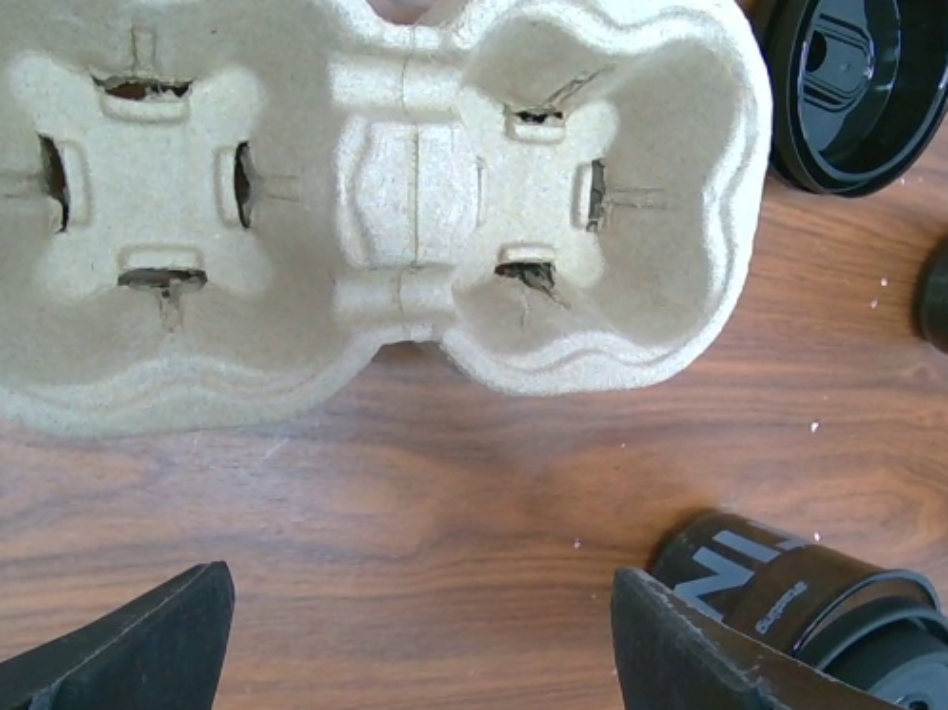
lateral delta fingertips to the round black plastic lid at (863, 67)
16.3 cm to the right
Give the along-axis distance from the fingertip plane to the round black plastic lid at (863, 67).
21.4 cm
